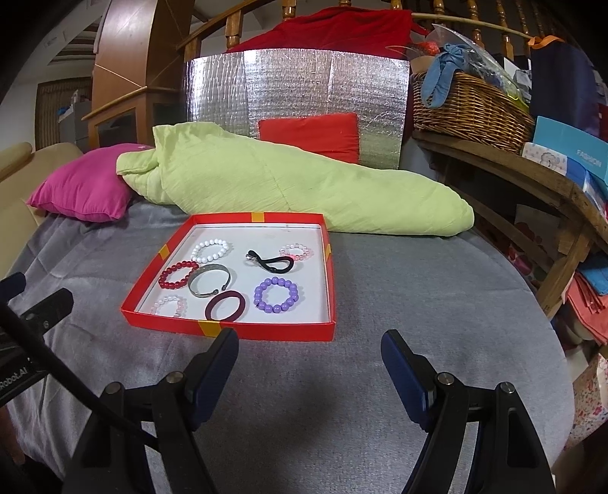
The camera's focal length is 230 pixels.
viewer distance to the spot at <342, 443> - 0.15m.
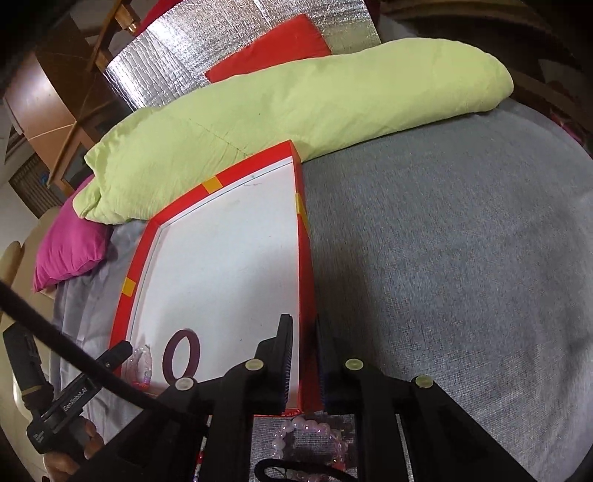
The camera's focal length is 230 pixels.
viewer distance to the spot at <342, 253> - 0.17m.
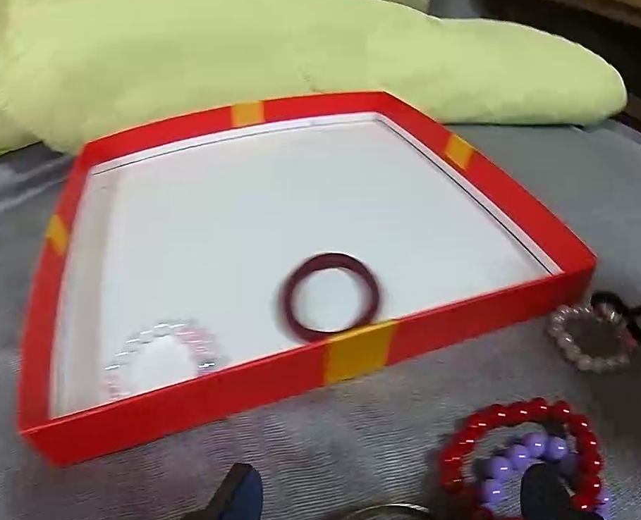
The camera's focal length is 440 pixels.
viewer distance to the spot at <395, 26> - 0.39m.
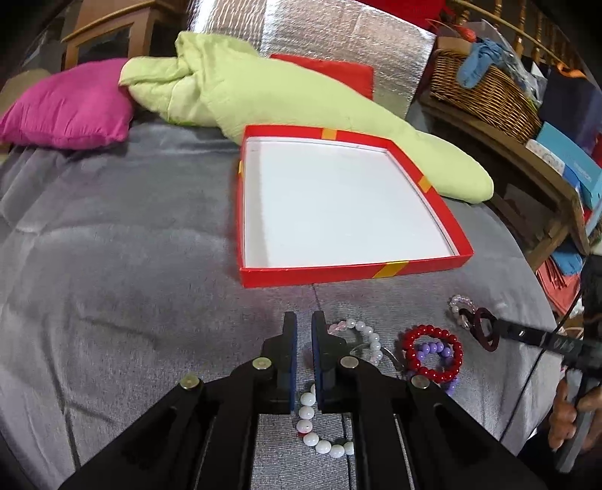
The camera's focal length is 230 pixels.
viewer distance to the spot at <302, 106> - 0.32m.
